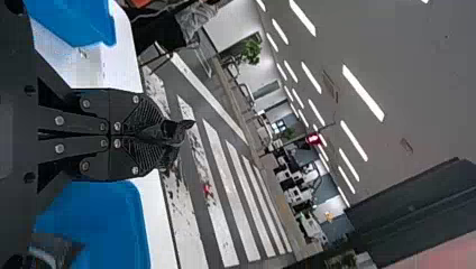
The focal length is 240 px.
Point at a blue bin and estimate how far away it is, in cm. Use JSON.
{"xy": [78, 19], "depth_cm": 43.0}
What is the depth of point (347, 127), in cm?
627.6
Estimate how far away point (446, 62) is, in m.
2.364
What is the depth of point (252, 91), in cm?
838.7
